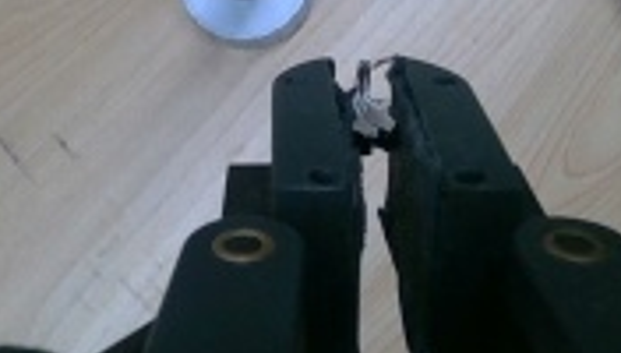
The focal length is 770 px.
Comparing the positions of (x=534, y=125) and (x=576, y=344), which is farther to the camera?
(x=534, y=125)

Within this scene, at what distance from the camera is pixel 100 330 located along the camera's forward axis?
332 millimetres

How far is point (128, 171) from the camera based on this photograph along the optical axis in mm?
335

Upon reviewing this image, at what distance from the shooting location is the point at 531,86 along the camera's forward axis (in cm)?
32.5

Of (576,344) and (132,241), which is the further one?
(132,241)

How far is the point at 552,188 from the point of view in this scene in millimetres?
322

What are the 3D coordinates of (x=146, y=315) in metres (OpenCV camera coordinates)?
(-0.070, 0.058, 0.331)

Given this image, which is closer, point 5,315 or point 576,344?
point 576,344

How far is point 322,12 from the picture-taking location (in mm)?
333

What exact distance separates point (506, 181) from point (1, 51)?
31.5 centimetres

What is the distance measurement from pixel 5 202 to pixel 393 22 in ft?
0.621

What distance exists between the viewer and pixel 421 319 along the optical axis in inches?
3.38

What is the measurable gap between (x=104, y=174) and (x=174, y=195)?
33 millimetres

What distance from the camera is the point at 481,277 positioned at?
0.081 meters

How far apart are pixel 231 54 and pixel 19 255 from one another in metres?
0.128

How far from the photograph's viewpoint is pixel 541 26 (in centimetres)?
32.6

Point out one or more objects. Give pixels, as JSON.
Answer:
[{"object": "ring", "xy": [372, 97]}]

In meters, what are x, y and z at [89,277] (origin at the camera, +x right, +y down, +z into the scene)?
(-0.095, 0.043, 0.334)
